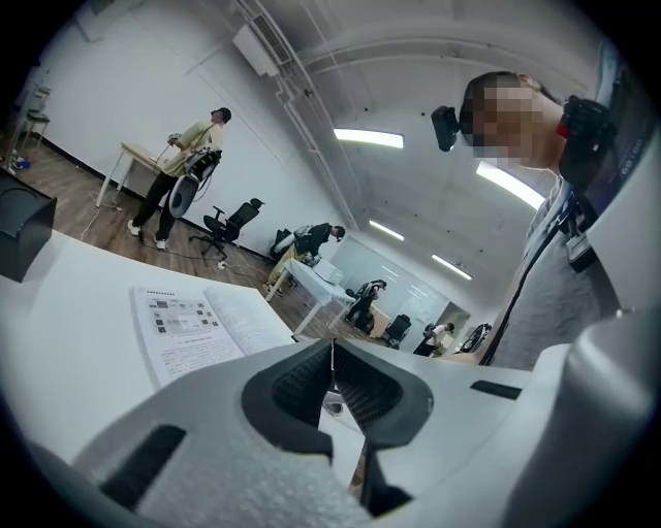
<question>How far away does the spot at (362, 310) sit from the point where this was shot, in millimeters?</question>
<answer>3964 mm</answer>
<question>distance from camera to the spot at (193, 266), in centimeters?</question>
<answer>155.8 cm</answer>
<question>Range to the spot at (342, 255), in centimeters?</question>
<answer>599.0 cm</answer>
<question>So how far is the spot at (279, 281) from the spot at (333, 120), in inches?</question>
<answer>139.2 in</answer>
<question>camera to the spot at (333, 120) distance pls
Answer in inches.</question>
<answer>107.3 in</answer>
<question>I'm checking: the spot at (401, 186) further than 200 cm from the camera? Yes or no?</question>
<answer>yes</answer>
